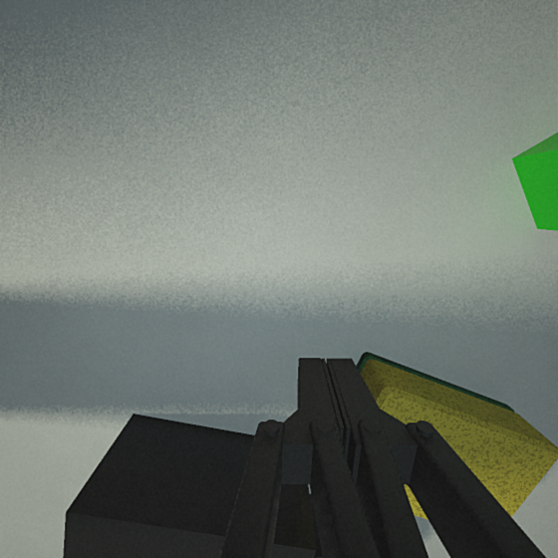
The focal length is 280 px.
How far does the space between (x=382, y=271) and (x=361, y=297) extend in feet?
0.051

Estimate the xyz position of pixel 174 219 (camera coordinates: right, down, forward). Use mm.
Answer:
(-46, -26, 125)

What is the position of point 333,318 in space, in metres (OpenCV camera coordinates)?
(0.026, 0.019, 0.138)

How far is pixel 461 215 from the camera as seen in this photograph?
0.415ft

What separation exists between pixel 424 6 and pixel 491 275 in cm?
11.4

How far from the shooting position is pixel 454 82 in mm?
114

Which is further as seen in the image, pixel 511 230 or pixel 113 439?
pixel 113 439

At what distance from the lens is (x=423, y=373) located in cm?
14.4

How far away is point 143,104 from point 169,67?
0.017 meters

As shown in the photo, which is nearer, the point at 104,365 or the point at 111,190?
the point at 111,190

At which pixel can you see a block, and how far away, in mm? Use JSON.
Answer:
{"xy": [174, 496], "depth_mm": 114}

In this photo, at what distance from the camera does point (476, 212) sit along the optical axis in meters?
0.126

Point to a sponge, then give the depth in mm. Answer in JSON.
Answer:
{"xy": [465, 428], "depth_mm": 118}

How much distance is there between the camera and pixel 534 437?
4.84 inches

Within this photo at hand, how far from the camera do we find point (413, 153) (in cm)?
12.0

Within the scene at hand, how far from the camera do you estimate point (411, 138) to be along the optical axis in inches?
4.66

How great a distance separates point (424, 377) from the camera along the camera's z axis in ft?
0.461

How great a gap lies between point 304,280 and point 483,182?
0.088 m
